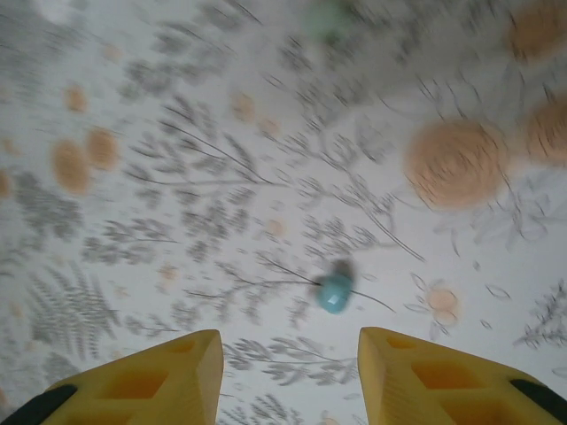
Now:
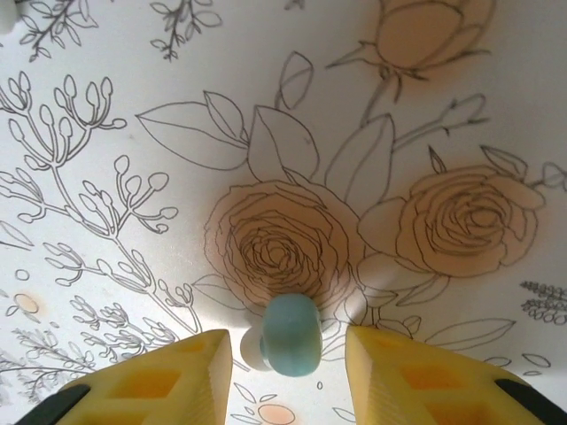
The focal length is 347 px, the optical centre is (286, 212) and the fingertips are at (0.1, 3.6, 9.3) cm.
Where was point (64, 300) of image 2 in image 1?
[299, 220]
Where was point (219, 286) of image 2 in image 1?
[410, 192]
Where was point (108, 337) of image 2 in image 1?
[324, 247]
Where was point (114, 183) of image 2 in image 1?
[355, 133]
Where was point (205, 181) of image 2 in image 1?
[410, 126]
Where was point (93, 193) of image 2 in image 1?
[340, 141]
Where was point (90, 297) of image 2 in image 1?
[319, 215]
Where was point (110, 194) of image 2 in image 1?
[351, 140]
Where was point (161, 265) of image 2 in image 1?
[374, 183]
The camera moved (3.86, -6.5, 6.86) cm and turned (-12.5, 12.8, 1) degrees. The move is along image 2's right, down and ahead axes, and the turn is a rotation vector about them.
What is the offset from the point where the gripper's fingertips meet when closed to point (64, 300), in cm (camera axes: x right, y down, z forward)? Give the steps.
Same point in image 1: (299, 220)
Lens distortion: small
Without the rotation = (299, 220) rotated by (12.5, -12.8, -1) degrees = (219, 143)
Disparity in y = 143 - 300 = -157 px
Pixels from centre = 143 - 212 = -69 px
Depth = (focal length * move down - pixels from centre * move ahead) / disparity = (347 * (-6.5) - (-69) * 6.86) / (-157) = (-2255.5 - (-473.34)) / (-157) = -1782.16 / (-157) = 11.4 cm
Right of the camera = (x - centre x) * depth / focal length = (64 - 286) * 11.4 / 347 = -7.3 cm
Down from the camera = (y - centre y) * depth / focal length = (300 - 212) * 11.4 / 347 = 2.9 cm
From the fingertips = (right, down, depth) - fingertips = (-7.3, 2.9, 11.4) - (0.1, 3.6, 9.3) = (-7.4, -0.7, 2.1) cm
Between the fingers? no
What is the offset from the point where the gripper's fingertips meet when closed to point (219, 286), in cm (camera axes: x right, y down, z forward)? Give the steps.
Same point in image 1: (410, 192)
Lens distortion: small
Without the rotation = (410, 192) rotated by (12.5, -12.8, -1) degrees = (329, 115)
Disparity in y = 115 - 286 = -171 px
Pixels from centre = 115 - 212 = -97 px
Depth = (focal length * move down - pixels from centre * move ahead) / disparity = (347 * (-6.5) - (-97) * 6.86) / (-171) = (-2255.5 - (-665.42)) / (-171) = -1590.08 / (-171) = 9.3 cm
Right of the camera = (x - centre x) * depth / focal length = (219 - 286) * 9.3 / 347 = -1.8 cm
Down from the camera = (y - centre y) * depth / focal length = (286 - 212) * 9.3 / 347 = 2.0 cm
From the fingertips = (right, down, depth) - fingertips = (-1.8, 2.0, 9.3) - (0.1, 3.6, 9.3) = (-1.9, -1.6, 0.0) cm
Between the fingers? maybe
